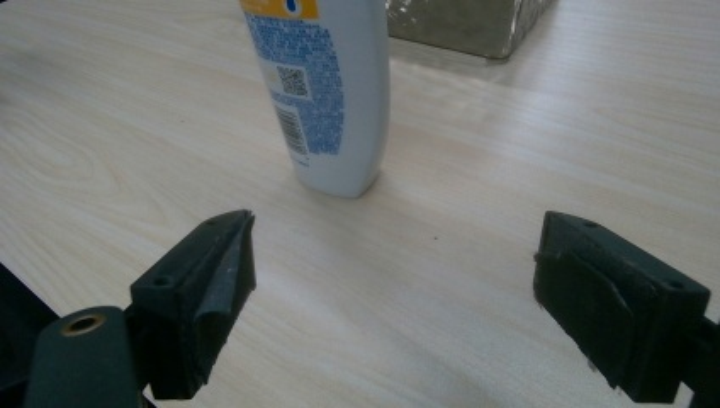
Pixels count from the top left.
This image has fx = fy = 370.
### Which of the spot at <637, 364> and the spot at <313, 378> is the camera farther from?
the spot at <313, 378>

### closest to cam between the spot at <104, 386> and the spot at <579, 82>?
the spot at <104, 386>

### For this image, determine the depth of the spot at <474, 301>.
155 mm

### For this image, determine the depth of the spot at <135, 148>.
246 mm

